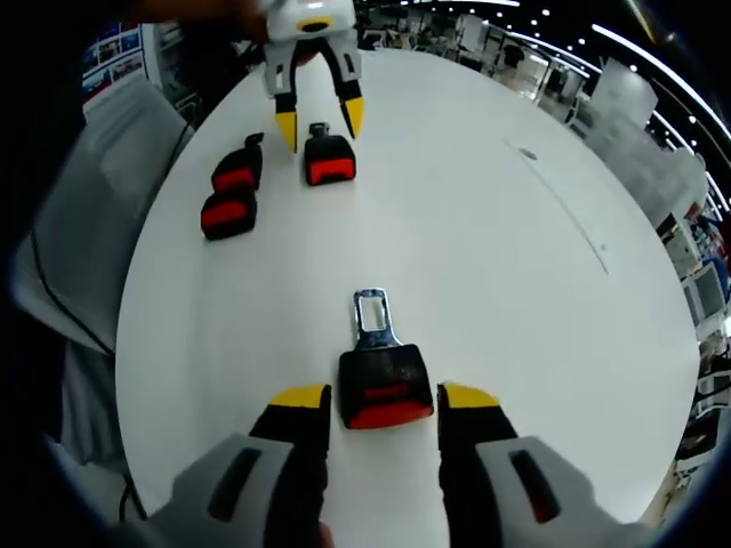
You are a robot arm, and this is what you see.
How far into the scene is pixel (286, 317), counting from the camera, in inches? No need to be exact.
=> 6 inches
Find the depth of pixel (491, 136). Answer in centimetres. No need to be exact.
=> 34 centimetres
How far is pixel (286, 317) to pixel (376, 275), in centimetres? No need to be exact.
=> 7 centimetres
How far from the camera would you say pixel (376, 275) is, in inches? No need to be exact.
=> 7 inches
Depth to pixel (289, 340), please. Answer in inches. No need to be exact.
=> 6 inches
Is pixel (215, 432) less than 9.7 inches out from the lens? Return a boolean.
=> true
